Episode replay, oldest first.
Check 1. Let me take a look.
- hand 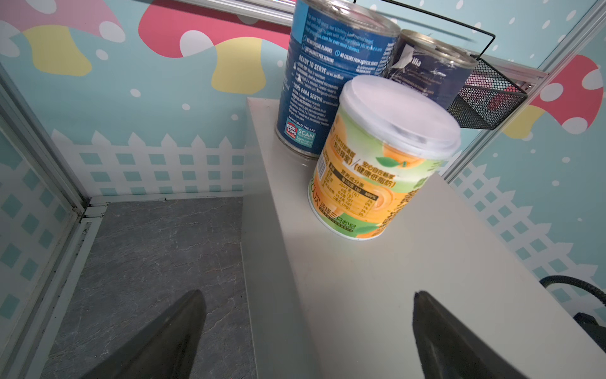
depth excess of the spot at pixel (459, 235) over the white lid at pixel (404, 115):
81 mm
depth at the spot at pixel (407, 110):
121 mm
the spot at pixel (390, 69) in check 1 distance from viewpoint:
200 mm
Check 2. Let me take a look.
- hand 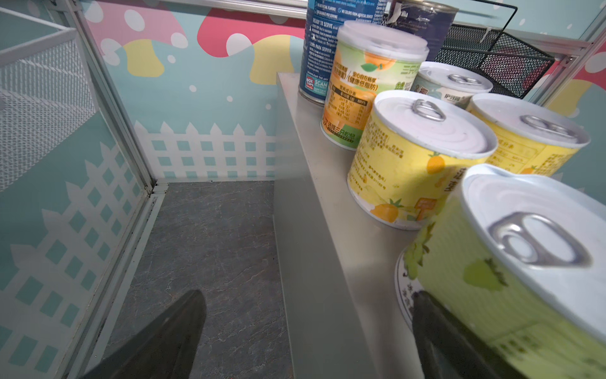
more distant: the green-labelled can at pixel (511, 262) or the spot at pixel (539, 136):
the spot at pixel (539, 136)
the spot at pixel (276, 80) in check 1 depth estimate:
452 mm
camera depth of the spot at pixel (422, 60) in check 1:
179 mm
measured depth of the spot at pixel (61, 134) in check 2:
207 mm
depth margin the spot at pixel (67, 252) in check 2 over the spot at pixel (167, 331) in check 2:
309 mm
